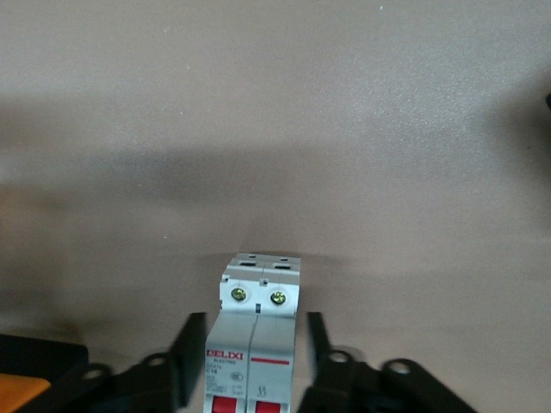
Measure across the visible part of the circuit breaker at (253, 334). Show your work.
Physical size ≈ 3.6 cm
Opposite edges: (210, 331), (296, 337)
Size in pixels = √((296 − 210)² + (337 − 331)²) = 86 px
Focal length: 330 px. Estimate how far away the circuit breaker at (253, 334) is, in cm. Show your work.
Distance = focal length × physical size / size in pixels = 330 × 3.6 / 86 = 13.8 cm
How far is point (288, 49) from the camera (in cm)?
16.6
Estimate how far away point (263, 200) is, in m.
0.183
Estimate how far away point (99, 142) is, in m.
0.184
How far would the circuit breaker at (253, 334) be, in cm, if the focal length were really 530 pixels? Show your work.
Distance = focal length × physical size / size in pixels = 530 × 3.6 / 86 = 22.2 cm
